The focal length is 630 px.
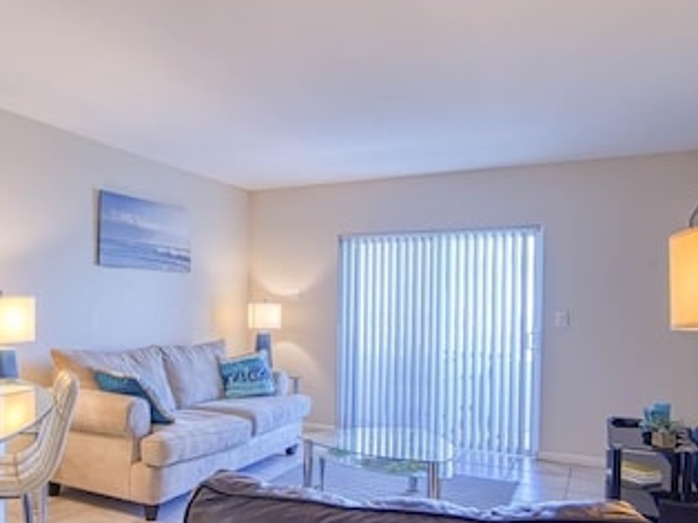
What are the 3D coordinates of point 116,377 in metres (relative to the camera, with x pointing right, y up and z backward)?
(-1.40, -0.70, -3.54)

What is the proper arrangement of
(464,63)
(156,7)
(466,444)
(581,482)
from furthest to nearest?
1. (466,444)
2. (581,482)
3. (464,63)
4. (156,7)

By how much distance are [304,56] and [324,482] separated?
2.69m

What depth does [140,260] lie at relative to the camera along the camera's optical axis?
15.6 feet

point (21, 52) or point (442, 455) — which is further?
point (442, 455)

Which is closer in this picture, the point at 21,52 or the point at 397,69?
the point at 21,52

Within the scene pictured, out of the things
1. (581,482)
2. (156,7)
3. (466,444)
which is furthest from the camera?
(466,444)

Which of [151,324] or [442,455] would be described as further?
[151,324]

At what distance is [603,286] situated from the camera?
5.35 meters

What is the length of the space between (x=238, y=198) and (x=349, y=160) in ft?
5.01

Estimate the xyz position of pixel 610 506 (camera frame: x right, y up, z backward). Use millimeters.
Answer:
(425, -412, -1116)

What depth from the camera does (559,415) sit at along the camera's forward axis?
5379 mm

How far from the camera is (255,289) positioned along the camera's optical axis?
6428 millimetres

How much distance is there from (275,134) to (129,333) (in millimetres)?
1872

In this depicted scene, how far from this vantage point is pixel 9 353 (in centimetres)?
319

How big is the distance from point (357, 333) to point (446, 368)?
33.7 inches

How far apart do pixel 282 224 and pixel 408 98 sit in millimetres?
2828

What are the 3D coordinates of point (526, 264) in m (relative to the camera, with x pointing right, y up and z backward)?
(1.39, -0.05, -5.53)

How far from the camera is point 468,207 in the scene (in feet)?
18.8

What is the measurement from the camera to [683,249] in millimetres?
1618

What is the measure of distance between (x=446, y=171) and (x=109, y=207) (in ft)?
9.49

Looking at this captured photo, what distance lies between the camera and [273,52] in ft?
9.76

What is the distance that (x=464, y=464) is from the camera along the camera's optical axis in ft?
16.5
